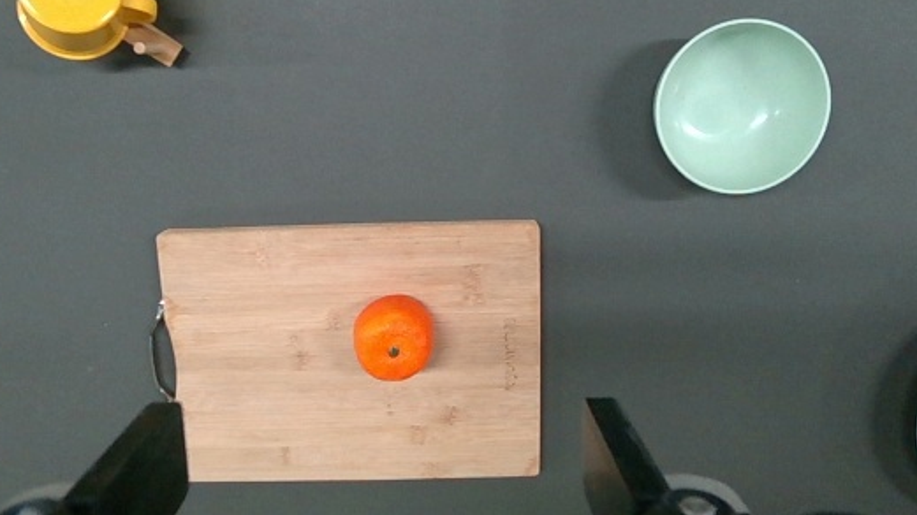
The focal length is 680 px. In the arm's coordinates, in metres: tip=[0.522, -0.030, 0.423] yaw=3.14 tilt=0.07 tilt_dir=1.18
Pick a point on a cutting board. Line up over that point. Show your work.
Cutting board: pixel (349, 350)
Where the gripper would land: (430, 184)
Gap right in the picture ≈ -0.075 m
Gap up in the picture ≈ -0.145 m
Picture right, in the arm's axes = (cos(yaw), sin(yaw)) = (cos(3.14), sin(3.14)) = (-1.000, 0.002)
Picture up, in the arm's axes = (-sin(yaw), cos(yaw)) = (-0.002, -1.000)
Move = gap right × picture right + gap up × picture up = -0.075 × (-1.000, 0.002) + (-0.145) × (-0.002, -1.000) = (0.075, 0.145) m
New position = tip + move = (0.522, -0.030) + (0.075, 0.145) = (0.597, 0.115) m
Length of the move = √(0.075² + 0.145²) = 0.163 m
Already lined up (within 0.02 m)? 0.163 ≥ 0.02, so no
